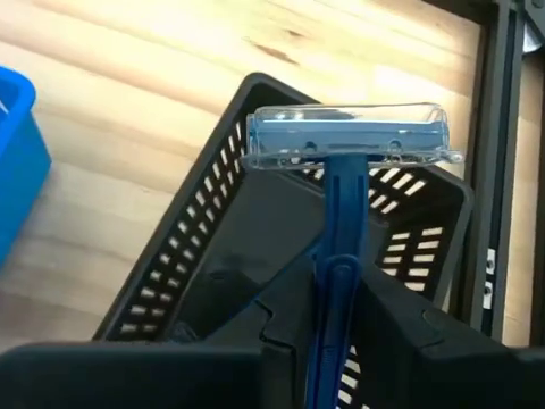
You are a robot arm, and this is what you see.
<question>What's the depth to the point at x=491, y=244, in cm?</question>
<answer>19 centimeters</answer>
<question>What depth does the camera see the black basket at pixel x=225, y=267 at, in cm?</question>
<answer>19 centimeters</answer>
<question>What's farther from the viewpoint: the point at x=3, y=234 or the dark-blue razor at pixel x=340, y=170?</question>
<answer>The point at x=3, y=234</answer>
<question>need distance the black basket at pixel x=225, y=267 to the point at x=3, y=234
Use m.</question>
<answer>0.09 meters</answer>
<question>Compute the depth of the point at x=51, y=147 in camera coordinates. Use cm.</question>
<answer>19 centimeters</answer>
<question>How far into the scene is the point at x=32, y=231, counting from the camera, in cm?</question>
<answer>18 centimeters</answer>
